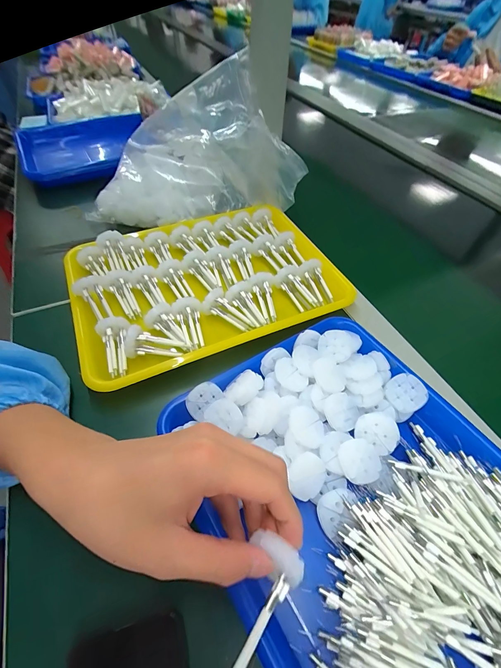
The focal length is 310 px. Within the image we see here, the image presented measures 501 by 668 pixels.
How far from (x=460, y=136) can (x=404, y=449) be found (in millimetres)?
1560

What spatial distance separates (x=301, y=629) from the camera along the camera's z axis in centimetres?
21.3

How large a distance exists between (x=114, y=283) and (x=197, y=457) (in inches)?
11.90

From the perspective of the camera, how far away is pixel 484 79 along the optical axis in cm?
107.7

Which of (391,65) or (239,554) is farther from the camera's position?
(391,65)

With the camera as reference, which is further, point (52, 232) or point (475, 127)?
point (475, 127)

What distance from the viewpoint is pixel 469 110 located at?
3.735ft

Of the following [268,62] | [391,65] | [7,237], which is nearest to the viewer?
[268,62]

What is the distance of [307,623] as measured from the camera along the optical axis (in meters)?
0.215

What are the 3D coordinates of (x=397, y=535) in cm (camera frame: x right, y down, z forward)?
(10.8, 14.9, 22.7)

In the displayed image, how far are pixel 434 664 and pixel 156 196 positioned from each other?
0.595 m

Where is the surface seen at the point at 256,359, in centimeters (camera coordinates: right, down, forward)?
(0.6, 2.6, 32.1)

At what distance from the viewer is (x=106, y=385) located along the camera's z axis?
0.994 feet

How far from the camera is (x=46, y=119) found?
875 mm

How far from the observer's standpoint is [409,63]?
4.397ft

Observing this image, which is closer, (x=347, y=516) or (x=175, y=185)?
(x=347, y=516)

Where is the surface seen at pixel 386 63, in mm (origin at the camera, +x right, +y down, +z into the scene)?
(639, -1268, 1443)

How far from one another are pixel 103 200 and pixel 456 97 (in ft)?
4.396

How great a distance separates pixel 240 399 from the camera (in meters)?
0.281

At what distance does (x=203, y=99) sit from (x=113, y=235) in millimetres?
260

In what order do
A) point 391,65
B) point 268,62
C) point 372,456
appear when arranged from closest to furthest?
point 372,456, point 268,62, point 391,65

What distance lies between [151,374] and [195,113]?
426mm

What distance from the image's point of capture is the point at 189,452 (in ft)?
0.556
